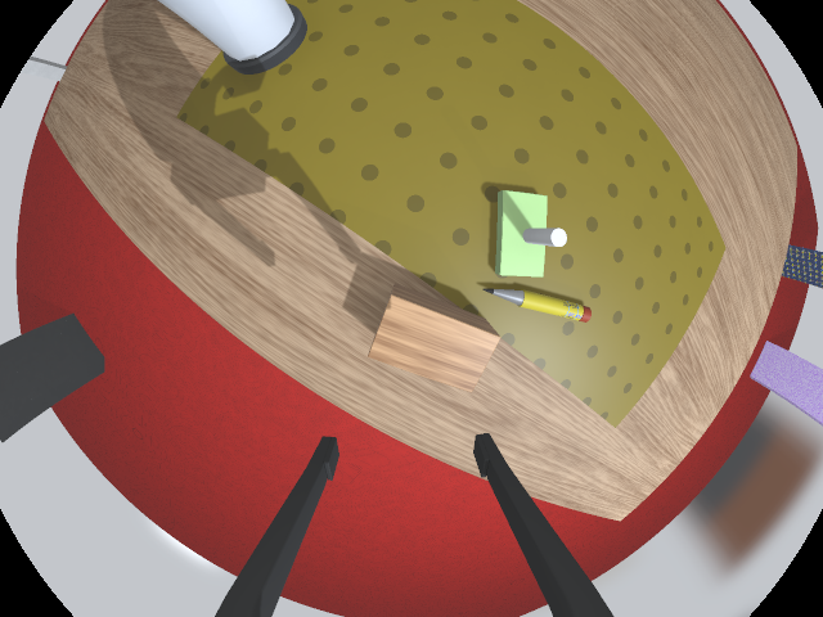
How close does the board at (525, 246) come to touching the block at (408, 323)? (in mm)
roughly 41 millimetres
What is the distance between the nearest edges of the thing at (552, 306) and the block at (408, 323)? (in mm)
roughly 23 millimetres
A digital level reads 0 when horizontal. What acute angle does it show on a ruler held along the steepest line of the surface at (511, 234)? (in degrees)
roughly 0 deg
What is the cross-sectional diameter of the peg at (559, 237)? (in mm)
roughly 13 millimetres
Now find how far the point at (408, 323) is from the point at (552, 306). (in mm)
roughly 131 millimetres
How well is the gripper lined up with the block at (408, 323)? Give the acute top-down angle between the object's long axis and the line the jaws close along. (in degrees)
roughly 22 deg
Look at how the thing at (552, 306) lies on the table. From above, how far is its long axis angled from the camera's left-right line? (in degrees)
roughly 12 deg
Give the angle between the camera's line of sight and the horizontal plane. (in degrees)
roughly 75 deg
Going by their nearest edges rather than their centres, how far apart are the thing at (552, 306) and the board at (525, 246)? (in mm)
roughly 12 millimetres
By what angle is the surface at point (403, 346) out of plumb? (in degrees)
roughly 90 deg
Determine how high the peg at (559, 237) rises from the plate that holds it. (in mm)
roughly 51 millimetres
